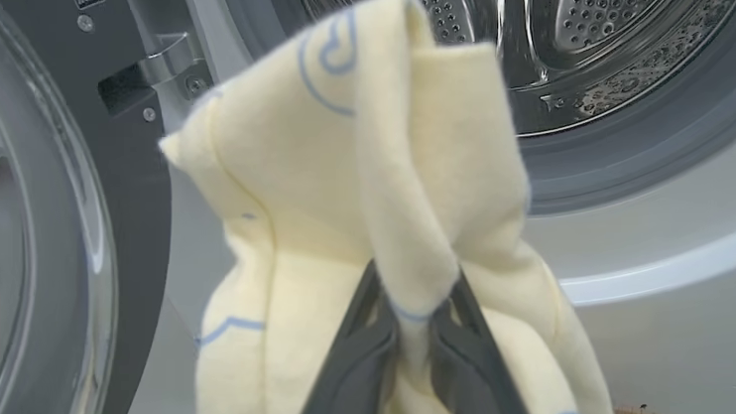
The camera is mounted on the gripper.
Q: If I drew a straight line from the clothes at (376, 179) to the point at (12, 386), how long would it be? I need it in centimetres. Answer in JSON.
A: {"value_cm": 21.8}
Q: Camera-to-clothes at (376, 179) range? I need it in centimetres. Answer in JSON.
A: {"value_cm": 8.4}
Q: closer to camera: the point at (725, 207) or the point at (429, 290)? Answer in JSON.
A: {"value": "point at (429, 290)"}
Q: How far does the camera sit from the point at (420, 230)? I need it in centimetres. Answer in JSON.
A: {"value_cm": 8.5}
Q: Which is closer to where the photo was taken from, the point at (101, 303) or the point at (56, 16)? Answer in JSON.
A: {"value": "point at (101, 303)"}
